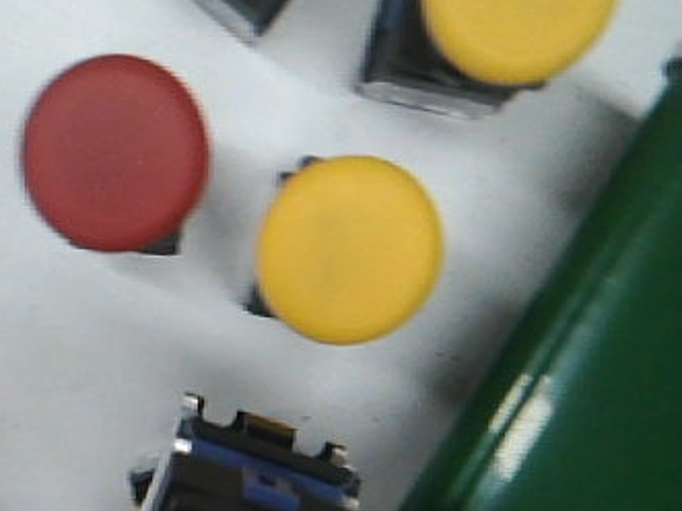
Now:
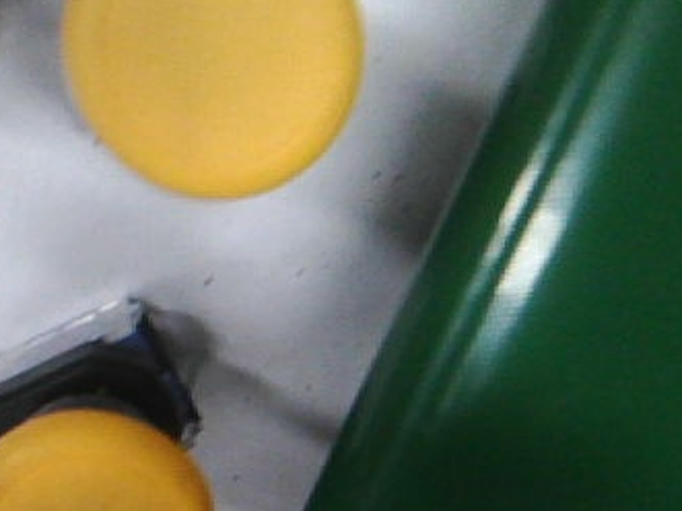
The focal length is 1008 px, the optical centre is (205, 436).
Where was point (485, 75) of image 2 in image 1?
[520, 288]
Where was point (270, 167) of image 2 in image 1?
[373, 324]
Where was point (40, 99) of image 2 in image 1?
[204, 279]
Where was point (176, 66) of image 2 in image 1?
[320, 257]
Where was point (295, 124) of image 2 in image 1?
[392, 299]
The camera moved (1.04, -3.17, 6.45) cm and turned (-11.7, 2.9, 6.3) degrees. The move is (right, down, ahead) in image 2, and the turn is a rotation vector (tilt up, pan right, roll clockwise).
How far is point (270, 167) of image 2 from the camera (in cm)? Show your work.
In image 1: (373, 324)
Lens distortion: small
Corrected for the turn = (373, 324) rotated by (11.7, -2.9, -6.3) degrees = (302, 94)
Shift in y = 94 - 167 = -73 px
Pixels from centre = 94 - 436 = -342 px
Depth = (focal length * move down - pixels from centre * move ahead) / shift = (1008 * (-3.17) - (-342) * 6.45) / (-73) = (-3195.36 - (-2205.9)) / (-73) = -989.46 / (-73) = 13.6 cm
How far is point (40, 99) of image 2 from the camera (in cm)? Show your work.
In image 1: (204, 279)
Lens distortion: small
Corrected for the turn = (204, 279) rotated by (11.7, -2.9, -6.3) degrees = (121, 62)
Shift in x = 121 - 40 = 81 px
Pixels from centre = 121 - 205 = -84 px
Depth = (focal length * move right - pixels from centre * move ahead) / shift = (1008 * 1.04 - (-84) * 6.45) / 81 = (1048.32 - (-541.8)) / 81 = 1590.12 / 81 = 19.6 cm
